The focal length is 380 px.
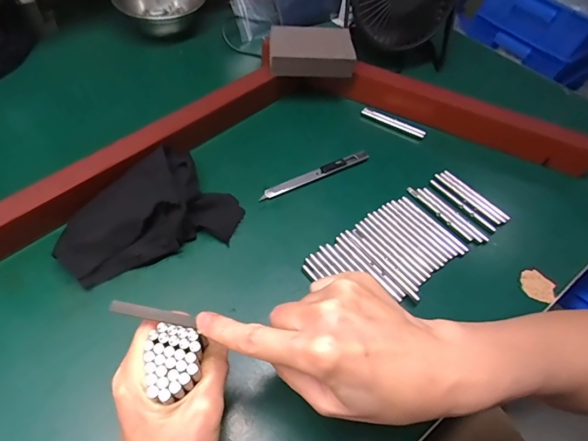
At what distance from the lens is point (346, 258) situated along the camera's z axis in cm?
35.4

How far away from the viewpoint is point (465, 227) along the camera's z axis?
391 mm

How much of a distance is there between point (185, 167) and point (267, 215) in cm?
9.3

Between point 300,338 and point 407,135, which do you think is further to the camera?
point 407,135

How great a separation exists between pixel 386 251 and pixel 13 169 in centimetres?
48.8

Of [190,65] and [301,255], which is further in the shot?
[190,65]

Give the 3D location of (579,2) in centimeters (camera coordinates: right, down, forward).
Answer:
(87.2, -67.2, 127.4)

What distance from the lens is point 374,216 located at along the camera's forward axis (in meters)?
0.386

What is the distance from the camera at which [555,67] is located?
116.1 cm

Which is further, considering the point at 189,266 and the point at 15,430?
the point at 189,266

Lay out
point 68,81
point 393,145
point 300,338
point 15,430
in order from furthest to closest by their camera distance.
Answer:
point 68,81
point 393,145
point 15,430
point 300,338

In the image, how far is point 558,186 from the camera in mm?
443

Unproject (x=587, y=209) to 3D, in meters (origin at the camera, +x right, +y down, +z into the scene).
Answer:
(0.304, -0.011, 0.432)

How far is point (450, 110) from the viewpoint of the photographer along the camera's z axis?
0.456 meters

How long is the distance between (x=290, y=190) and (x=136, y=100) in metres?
0.297

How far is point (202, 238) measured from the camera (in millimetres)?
356

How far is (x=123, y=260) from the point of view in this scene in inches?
12.53

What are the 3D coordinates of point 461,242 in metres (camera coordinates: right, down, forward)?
(0.156, 0.021, 0.379)

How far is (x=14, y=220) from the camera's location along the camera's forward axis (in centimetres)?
31.1

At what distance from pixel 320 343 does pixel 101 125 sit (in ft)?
1.611

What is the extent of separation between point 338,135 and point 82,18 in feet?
1.426

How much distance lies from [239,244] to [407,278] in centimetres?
15.2

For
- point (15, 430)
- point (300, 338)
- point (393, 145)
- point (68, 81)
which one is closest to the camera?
point (300, 338)
